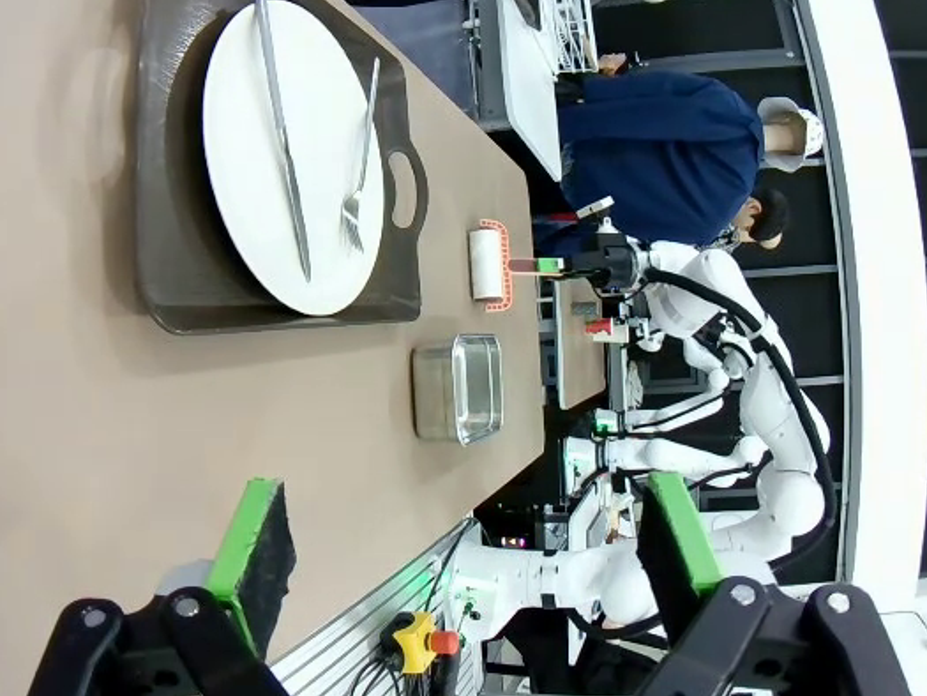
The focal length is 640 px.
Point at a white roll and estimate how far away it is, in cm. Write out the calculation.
Position in the image: (488, 287)
Opposite edges: (484, 228), (489, 299)
Apparent size = √((489 - 484)² + (299 - 228)²) = 71 px
Real size ≈ 10.4 cm
Distance from the camera = focal length × real size / apparent size = 640 × 10.4 / 71 = 93.7 cm
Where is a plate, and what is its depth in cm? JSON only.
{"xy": [324, 96], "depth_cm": 52.9}
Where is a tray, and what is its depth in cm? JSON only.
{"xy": [198, 287], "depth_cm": 39.6}
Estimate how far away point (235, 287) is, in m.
0.43
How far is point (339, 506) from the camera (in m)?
0.55
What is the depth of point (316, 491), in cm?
51.2
